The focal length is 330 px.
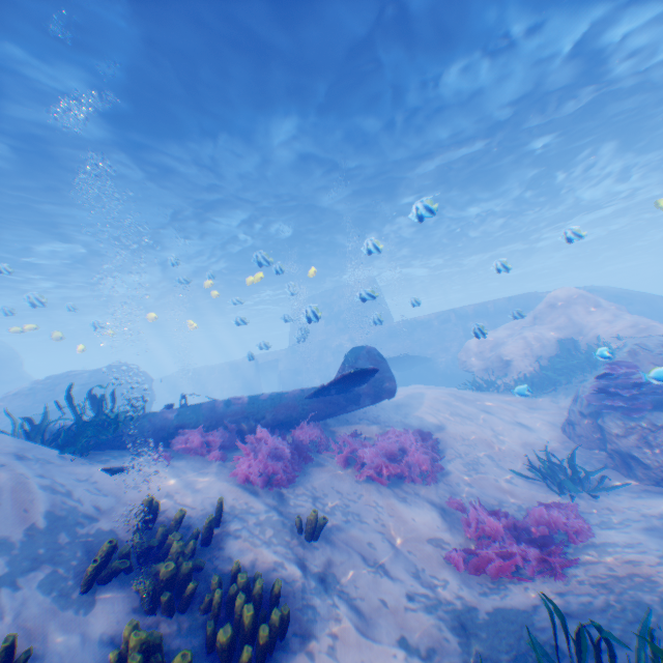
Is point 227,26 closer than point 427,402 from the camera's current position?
Yes

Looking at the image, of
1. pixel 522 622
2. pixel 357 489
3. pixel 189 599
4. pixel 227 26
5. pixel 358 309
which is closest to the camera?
pixel 189 599

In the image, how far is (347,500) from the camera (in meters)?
6.97

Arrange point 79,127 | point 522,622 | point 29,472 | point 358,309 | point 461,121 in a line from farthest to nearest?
point 358,309, point 461,121, point 79,127, point 29,472, point 522,622

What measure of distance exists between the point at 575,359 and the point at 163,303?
34498 mm

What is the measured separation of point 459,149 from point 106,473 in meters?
17.5

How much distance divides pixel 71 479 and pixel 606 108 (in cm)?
2157

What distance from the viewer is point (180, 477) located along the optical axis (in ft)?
21.5

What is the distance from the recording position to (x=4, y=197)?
13.6 meters

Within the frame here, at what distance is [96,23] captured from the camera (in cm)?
786

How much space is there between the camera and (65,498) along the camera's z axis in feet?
16.3

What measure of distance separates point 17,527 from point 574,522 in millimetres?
8983

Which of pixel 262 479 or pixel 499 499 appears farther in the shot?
pixel 499 499

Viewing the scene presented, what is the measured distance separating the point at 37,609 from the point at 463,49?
15161mm

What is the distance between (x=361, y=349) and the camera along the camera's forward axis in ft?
34.1

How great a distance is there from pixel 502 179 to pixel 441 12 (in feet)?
39.8

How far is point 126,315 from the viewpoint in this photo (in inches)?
1459

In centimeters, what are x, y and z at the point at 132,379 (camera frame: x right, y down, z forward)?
(-1187, 287, 1973)

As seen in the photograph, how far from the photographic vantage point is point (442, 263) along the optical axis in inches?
1420

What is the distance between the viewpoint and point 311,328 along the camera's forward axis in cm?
3108

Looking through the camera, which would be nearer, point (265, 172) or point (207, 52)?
point (207, 52)

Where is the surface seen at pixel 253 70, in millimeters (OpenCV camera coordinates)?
(-2295, -7644, 9727)

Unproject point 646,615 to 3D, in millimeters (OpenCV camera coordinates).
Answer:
(3044, 2744, 3199)
